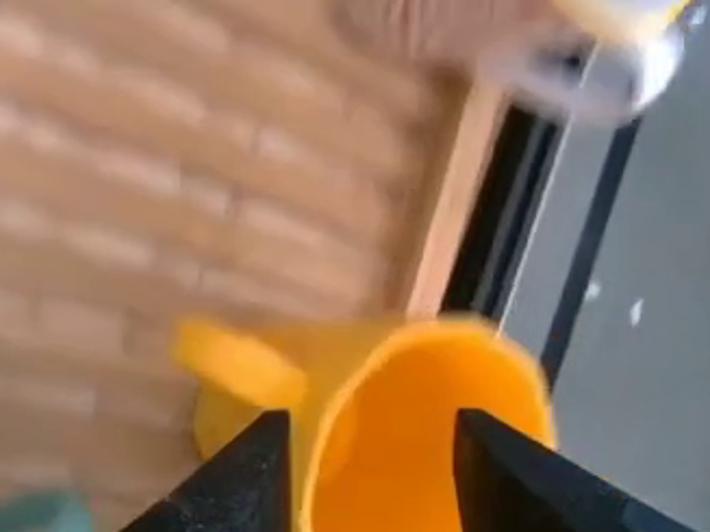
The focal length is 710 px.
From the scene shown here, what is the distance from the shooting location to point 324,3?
268 mm

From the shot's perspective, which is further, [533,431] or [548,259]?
[548,259]

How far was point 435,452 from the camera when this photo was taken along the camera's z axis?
9.40 inches

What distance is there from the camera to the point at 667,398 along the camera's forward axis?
164.7 centimetres

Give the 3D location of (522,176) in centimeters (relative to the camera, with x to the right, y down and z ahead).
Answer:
(7.3, -3.8, 31.8)

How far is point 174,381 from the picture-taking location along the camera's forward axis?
0.24 metres

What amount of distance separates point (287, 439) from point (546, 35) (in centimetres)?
16.5

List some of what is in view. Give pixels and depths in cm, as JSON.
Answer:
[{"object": "orange mug", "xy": [417, 494], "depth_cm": 23.9}]

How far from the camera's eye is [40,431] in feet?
0.71

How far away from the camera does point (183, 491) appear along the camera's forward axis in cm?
7.5

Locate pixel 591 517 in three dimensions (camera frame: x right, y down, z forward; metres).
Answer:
(0.024, 0.025, 0.071)

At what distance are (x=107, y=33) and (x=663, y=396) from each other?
1658 mm

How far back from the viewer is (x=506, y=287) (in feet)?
1.04

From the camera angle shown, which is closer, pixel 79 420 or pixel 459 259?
pixel 79 420

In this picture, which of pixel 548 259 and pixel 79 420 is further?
pixel 548 259

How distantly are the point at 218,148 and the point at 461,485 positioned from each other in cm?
17.5

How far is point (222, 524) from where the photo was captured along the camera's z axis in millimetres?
67

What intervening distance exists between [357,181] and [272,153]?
0.04 metres
